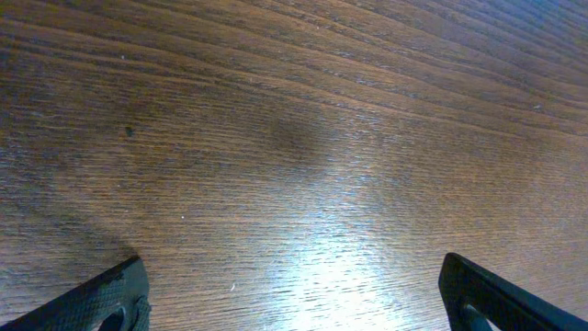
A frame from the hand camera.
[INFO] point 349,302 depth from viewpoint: 5 inches
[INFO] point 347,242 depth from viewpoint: 5 inches
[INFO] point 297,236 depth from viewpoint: 5 inches
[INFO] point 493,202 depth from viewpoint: 6 inches
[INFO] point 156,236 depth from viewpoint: 4 inches
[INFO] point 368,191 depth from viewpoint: 5 inches
